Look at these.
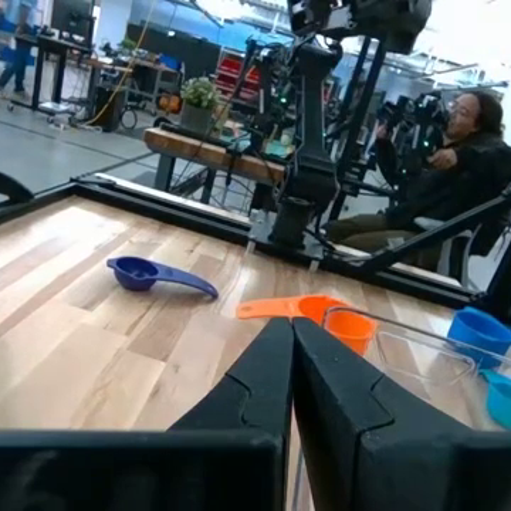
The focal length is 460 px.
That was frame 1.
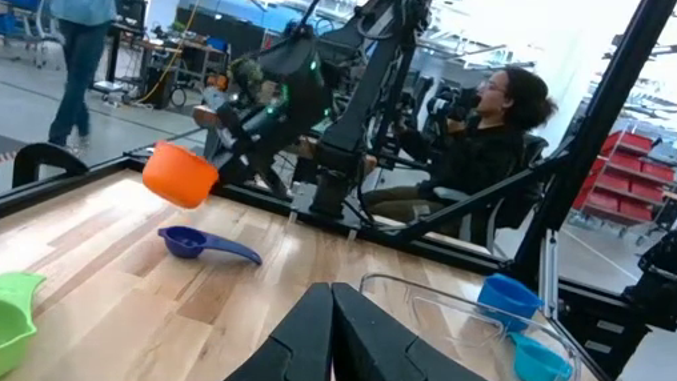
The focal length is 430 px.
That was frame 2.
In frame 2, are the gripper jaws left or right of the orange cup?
right
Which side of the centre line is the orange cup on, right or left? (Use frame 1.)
right
